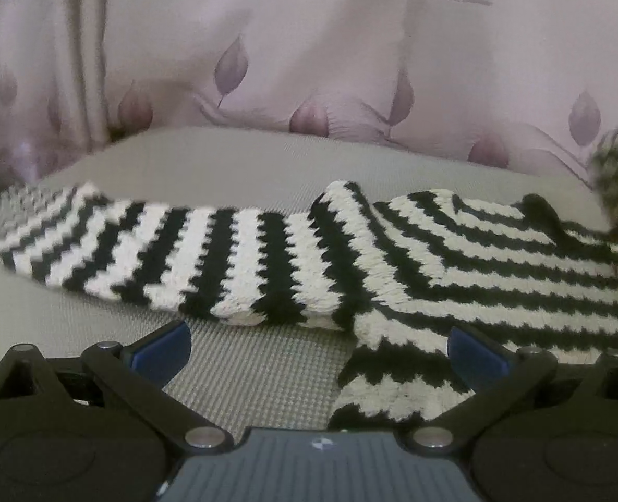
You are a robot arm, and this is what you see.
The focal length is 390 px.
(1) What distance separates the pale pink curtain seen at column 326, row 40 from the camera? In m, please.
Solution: 0.444 m
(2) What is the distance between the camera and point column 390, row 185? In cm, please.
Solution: 36.2 cm
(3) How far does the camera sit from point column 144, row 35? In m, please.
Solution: 0.444 m
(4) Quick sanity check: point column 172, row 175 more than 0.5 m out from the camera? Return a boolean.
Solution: False
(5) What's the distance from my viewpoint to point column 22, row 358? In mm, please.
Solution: 74 mm
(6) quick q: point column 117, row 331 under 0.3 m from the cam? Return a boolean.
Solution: True
